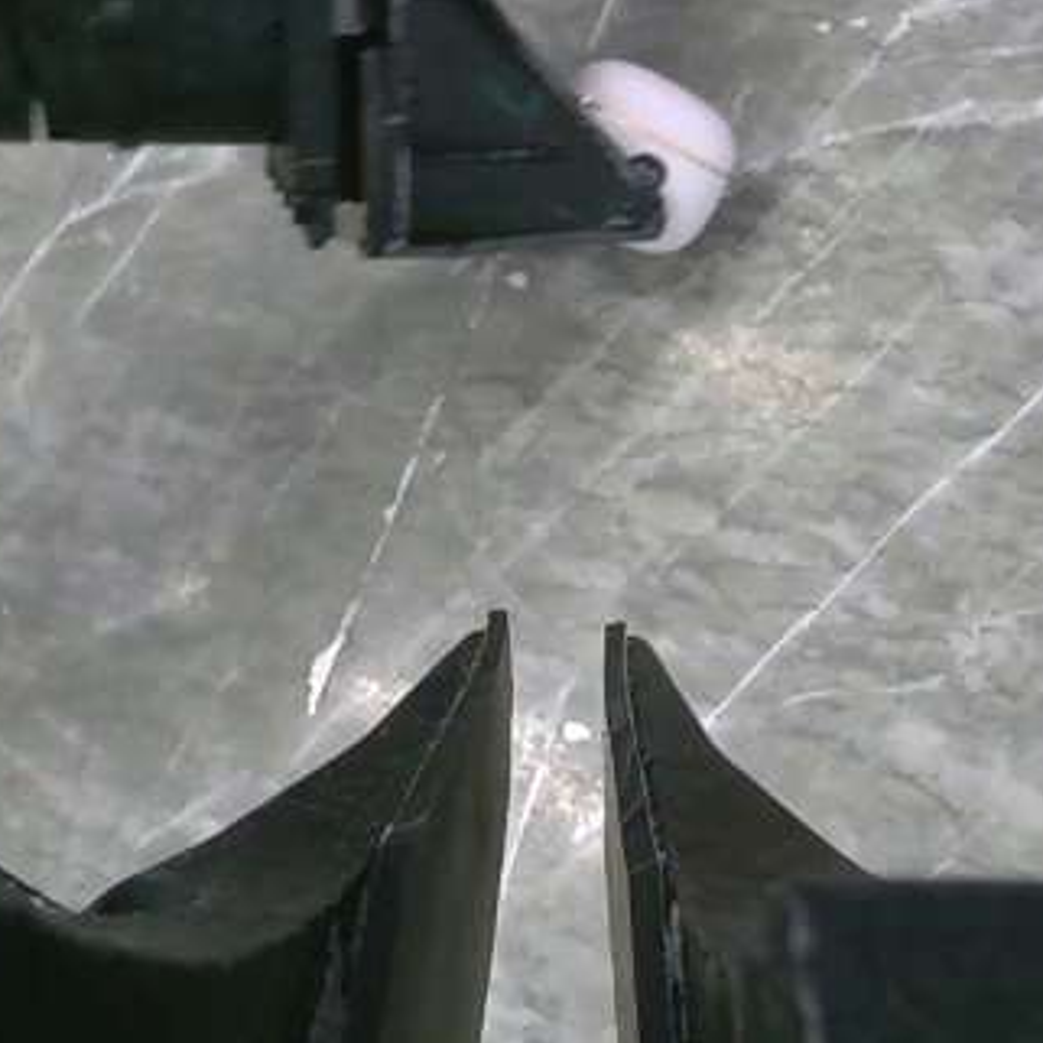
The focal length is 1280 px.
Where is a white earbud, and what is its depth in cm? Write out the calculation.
Location: (657, 121)
Edges: (638, 65), (699, 233)
Span in the image = √((699 − 638)² + (233 − 65)²) = 179 px
Real span ≈ 4.8 cm
Depth = focal length × real span / span in the image = 1280 × 4.8 / 179 = 34.3 cm
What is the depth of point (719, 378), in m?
0.39
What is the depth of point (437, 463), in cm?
41.0
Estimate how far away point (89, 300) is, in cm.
45.2
